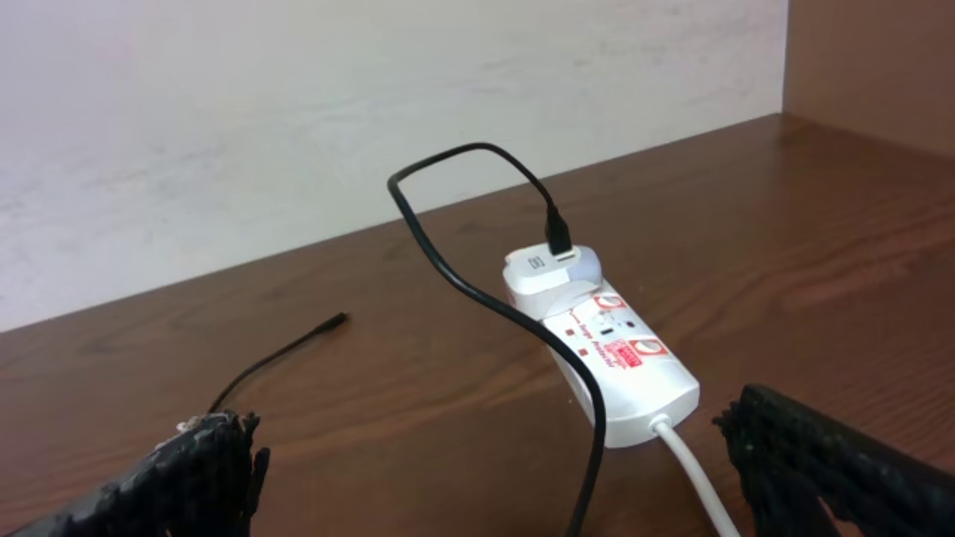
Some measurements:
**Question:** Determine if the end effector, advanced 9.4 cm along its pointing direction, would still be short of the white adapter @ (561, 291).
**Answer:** Yes.

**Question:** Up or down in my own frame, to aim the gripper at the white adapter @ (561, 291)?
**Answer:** For pointing at the white adapter @ (561, 291), the required vertical shift in the gripper's frame is down.

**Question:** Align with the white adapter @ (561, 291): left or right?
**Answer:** Aligning the TCP with the white adapter @ (561, 291) requires a shift to the right.

